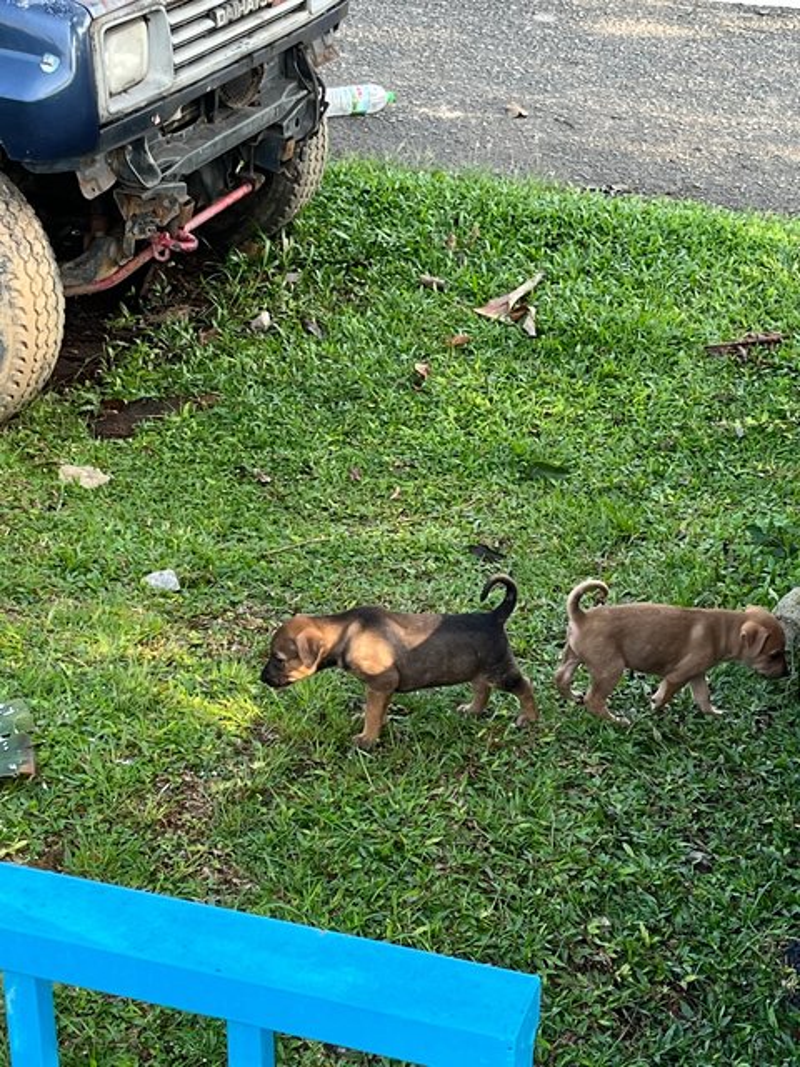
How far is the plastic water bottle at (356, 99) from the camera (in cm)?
854.7
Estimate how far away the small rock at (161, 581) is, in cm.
449.6
